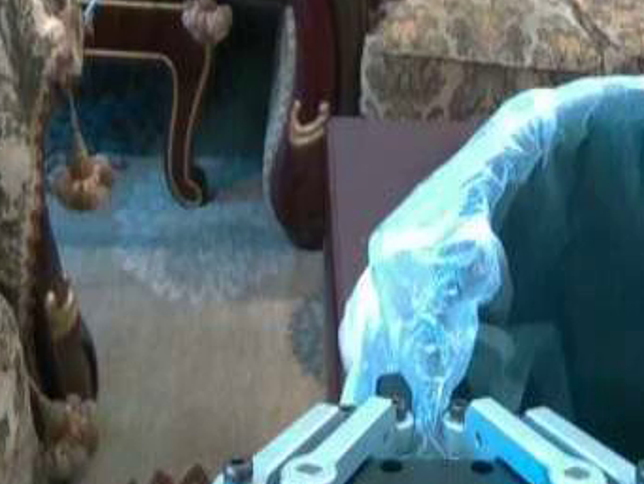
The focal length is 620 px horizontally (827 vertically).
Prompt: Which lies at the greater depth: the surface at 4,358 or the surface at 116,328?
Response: My answer is the surface at 116,328.

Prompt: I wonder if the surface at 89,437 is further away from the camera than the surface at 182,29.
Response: No.

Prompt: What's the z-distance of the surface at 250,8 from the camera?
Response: Roughly 134 centimeters from the viewpoint.

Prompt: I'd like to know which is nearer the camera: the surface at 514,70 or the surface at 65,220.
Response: the surface at 514,70

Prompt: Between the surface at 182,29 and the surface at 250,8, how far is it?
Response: Just about 15 centimeters.

